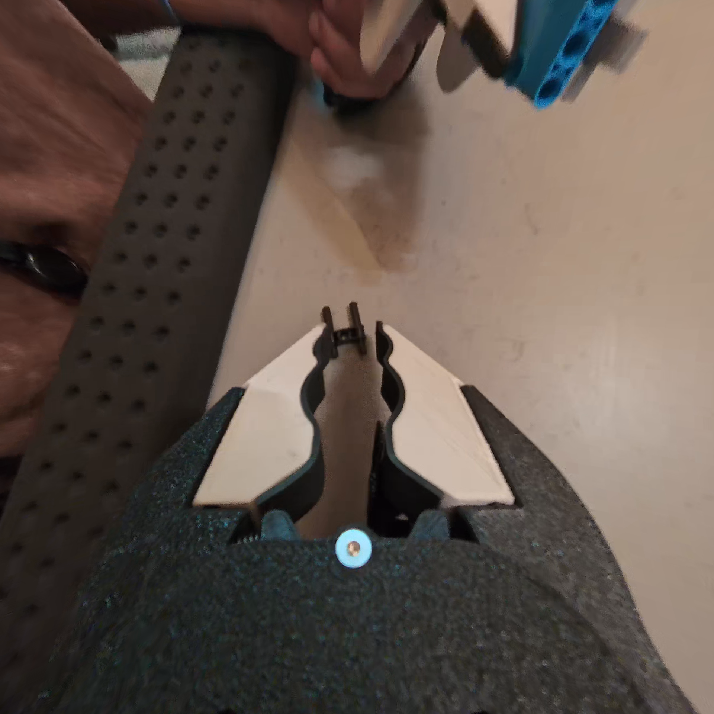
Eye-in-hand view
what is distance of the surface at column 130, row 132 to the camera
Round it. Write numbers in words. nine inches
I'm trying to tell which is farther from the camera, the surface at column 128, row 179 or the surface at column 511, row 343. the surface at column 128, row 179
Tell me the distance from the viewpoint to the surface at column 250, row 47. Round it. Write numbers in words. eight inches
camera to the surface at column 571, row 111 distance pls
Round it. Write numbers in words. seven inches
How far would I have to move to get from the surface at column 336, row 224 to the surface at column 511, row 343 in a straight line? Round it. Write numbers in words. five inches
